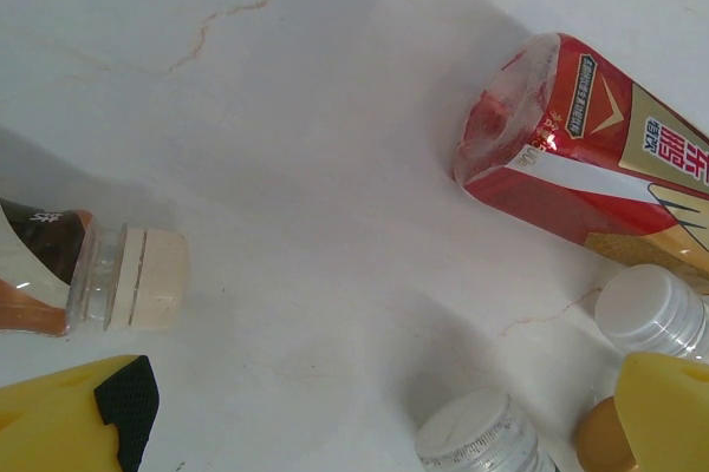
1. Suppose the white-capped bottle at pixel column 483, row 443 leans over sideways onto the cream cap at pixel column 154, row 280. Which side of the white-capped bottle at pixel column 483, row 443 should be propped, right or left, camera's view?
Left.
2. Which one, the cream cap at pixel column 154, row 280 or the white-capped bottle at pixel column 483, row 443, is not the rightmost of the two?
The cream cap.
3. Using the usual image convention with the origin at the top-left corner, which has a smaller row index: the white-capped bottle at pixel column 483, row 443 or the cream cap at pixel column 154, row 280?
The cream cap.
